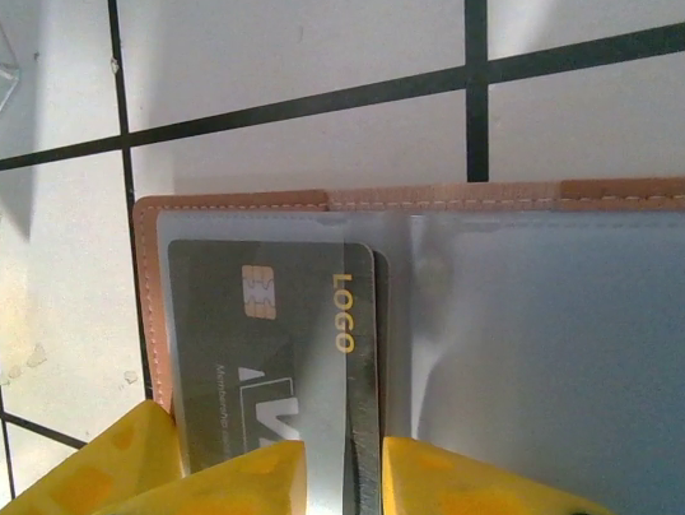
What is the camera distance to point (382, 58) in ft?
0.322

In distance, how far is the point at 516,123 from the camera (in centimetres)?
8.6

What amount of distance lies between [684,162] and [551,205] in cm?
1.9

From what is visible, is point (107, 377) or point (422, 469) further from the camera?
point (107, 377)

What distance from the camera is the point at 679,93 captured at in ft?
0.244

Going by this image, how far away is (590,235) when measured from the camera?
0.078 meters

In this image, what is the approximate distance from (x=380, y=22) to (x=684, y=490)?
9.3cm

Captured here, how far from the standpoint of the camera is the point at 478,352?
0.088 metres

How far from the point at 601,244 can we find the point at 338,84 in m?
0.059

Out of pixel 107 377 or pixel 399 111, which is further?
pixel 107 377

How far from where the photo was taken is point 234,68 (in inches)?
4.64

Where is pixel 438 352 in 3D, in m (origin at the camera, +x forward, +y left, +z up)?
(0.091, -0.017, -0.017)

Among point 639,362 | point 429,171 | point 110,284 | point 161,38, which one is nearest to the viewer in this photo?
point 639,362

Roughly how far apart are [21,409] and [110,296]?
0.084 metres

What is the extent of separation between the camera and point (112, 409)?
0.160 m

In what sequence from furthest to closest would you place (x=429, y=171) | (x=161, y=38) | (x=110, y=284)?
(x=110, y=284) > (x=161, y=38) > (x=429, y=171)

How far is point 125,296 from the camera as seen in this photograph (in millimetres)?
149

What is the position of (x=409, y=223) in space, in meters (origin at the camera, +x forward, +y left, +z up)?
(0.094, -0.012, 0.006)

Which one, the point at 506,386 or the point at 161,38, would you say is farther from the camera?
the point at 161,38

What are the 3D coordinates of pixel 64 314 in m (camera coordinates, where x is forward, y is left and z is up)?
(0.169, 0.095, -0.019)

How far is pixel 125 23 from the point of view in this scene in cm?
13.6

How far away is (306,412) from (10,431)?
168mm

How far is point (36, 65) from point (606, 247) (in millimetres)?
174
